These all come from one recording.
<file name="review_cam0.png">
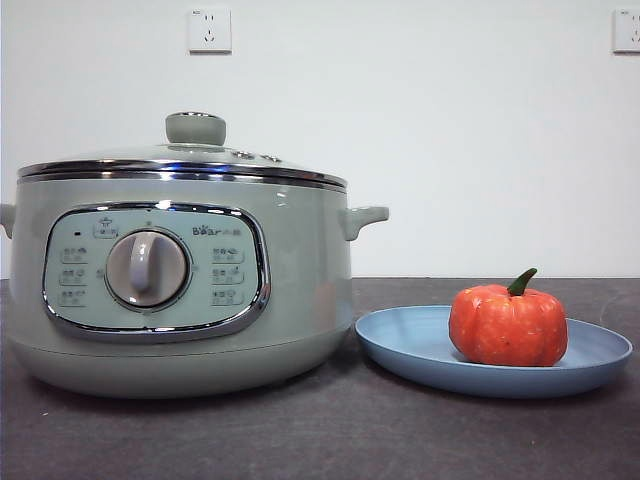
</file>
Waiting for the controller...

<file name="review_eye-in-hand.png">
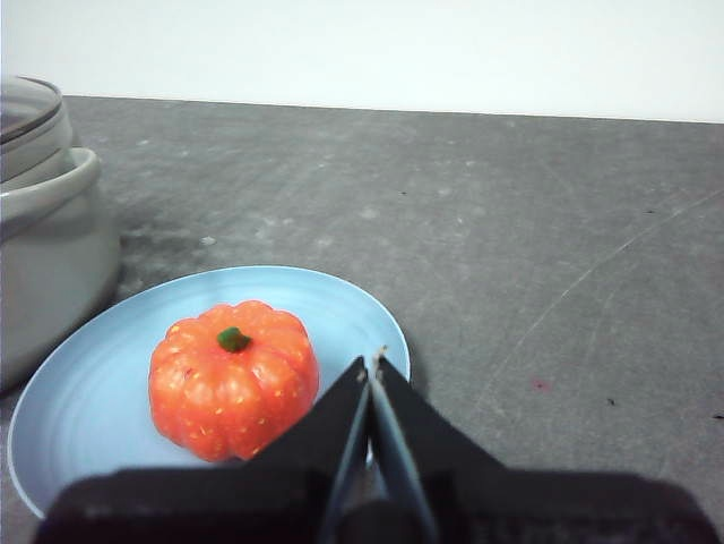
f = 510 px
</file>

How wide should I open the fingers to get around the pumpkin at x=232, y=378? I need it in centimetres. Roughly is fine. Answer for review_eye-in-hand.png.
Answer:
around 8 cm
